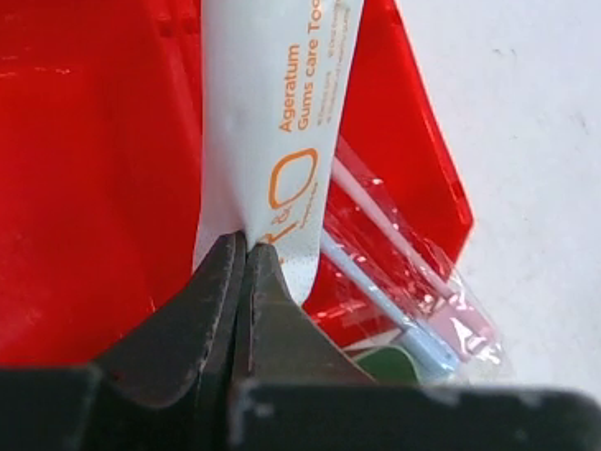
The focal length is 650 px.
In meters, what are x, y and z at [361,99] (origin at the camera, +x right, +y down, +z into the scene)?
(0.031, -0.065, 0.330)

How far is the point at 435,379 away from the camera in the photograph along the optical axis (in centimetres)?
29.4

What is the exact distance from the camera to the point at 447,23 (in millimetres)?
444

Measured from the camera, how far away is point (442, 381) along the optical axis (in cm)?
29.7

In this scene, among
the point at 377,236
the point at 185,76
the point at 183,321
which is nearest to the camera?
the point at 183,321

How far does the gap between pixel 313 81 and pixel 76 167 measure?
7.42 inches

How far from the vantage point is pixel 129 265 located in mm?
290

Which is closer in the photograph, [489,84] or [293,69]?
[293,69]

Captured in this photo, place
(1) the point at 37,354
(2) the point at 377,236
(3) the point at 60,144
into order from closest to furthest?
(1) the point at 37,354 → (3) the point at 60,144 → (2) the point at 377,236

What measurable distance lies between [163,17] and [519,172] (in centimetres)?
29.2

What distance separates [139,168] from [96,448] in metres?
0.244

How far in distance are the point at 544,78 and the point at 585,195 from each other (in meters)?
0.091

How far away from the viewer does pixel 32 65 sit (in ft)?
0.910

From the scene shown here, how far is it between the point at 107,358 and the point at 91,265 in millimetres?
211

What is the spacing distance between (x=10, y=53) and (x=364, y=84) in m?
0.167

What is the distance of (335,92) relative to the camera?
0.134 m

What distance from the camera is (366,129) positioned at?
33.1cm

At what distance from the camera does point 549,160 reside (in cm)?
46.6

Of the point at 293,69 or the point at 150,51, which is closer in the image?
the point at 293,69

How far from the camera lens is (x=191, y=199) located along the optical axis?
0.240 metres

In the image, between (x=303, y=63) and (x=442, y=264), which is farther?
(x=442, y=264)

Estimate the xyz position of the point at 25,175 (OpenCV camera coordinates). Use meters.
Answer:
(-0.119, -0.022, 0.273)

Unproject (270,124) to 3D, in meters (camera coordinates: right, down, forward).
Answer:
(-0.006, -0.021, 0.130)
